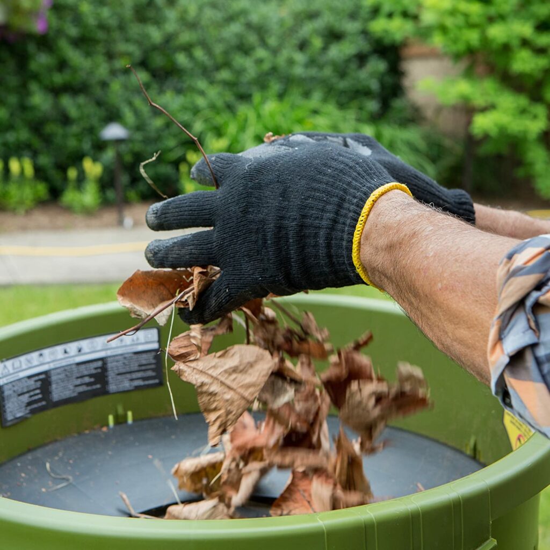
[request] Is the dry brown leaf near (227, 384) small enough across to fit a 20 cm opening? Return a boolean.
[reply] True
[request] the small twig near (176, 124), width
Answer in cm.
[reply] 0.3 cm.
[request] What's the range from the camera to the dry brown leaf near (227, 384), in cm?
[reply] 90.9 cm.
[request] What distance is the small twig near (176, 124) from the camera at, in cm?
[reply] 95.9 cm.
